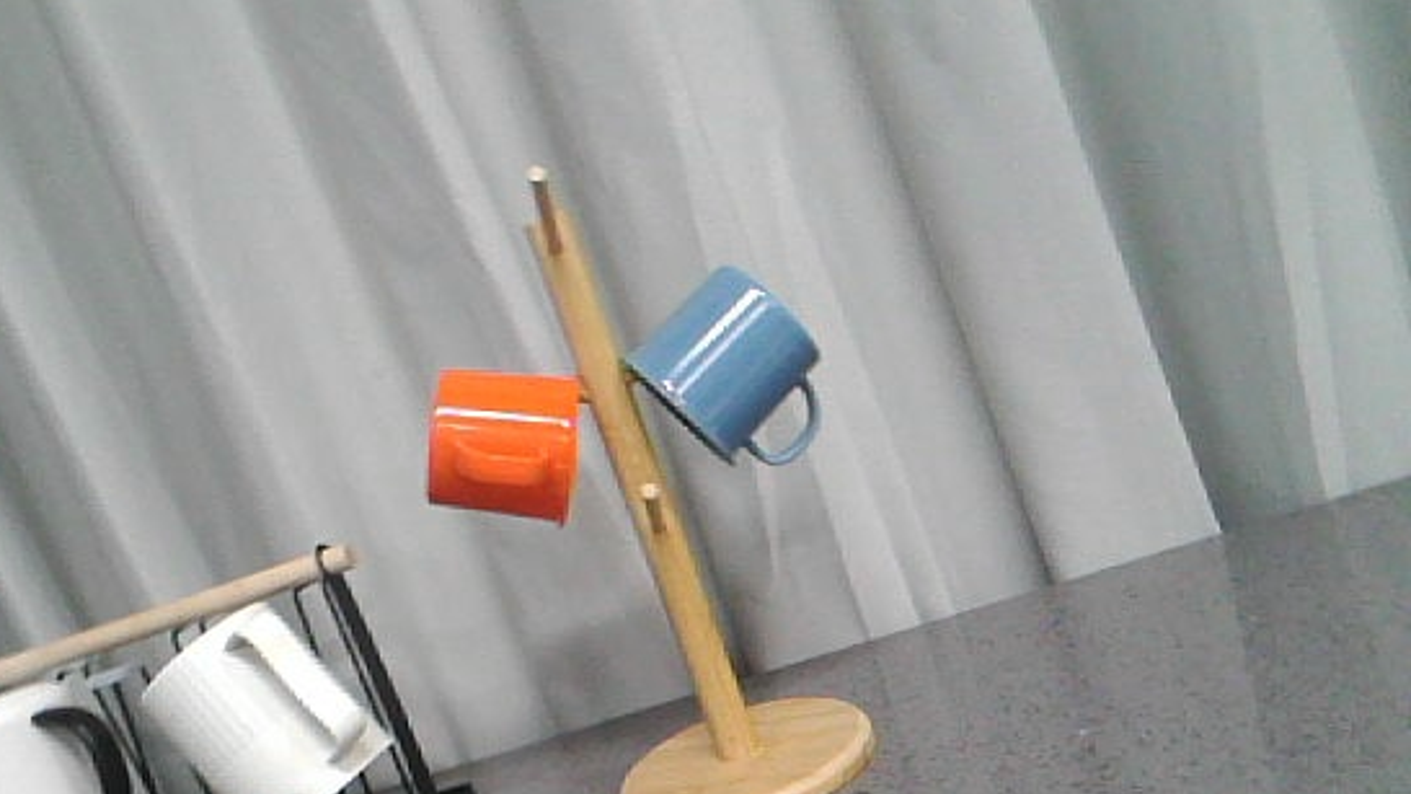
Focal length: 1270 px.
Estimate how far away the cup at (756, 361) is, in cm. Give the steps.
Real size: about 7.1 cm
Endpoints: (689, 429), (797, 321)
Apparent size = sqrt((797 - 689)^2 + (429 - 321)^2) = 153 px
Distance = focal length * real size / apparent size = 1270 * 7.1 / 153 = 58.9 cm
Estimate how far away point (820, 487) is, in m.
0.779
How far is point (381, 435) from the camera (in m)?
0.822
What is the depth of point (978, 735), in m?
0.608
